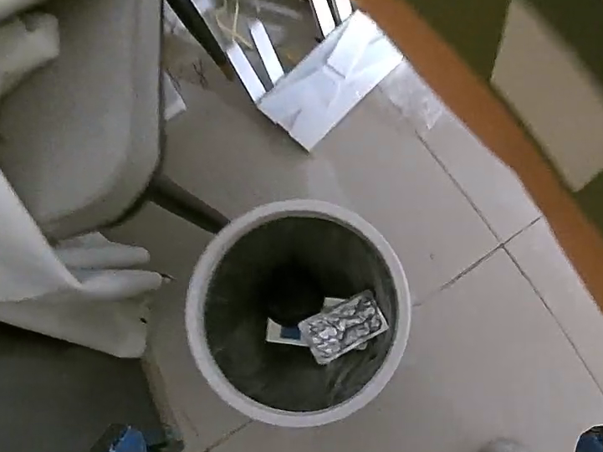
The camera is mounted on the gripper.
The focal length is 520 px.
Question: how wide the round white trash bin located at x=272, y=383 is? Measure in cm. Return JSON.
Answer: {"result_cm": 24.7}

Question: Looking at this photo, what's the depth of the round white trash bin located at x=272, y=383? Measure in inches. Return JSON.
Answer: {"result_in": 24.6}

